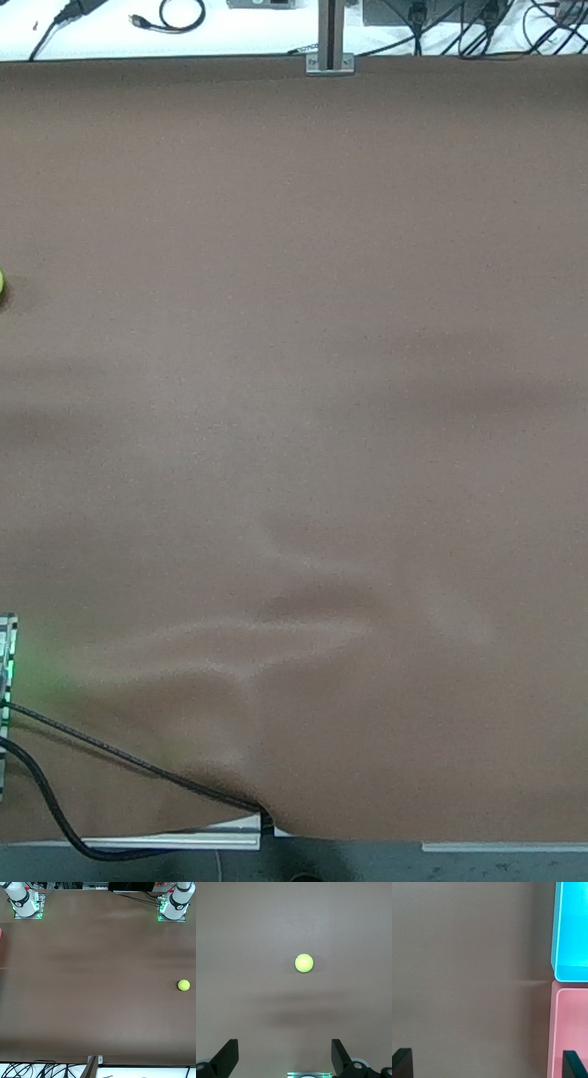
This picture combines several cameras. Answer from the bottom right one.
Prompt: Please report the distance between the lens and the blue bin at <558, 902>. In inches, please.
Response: 19.1 inches

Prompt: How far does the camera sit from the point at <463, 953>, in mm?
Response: 589 millimetres

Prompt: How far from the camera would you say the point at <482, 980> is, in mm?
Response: 604 millimetres

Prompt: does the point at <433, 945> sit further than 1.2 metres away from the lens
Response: no

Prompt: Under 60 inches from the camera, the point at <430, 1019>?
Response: yes

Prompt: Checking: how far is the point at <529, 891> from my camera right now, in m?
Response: 0.544 metres

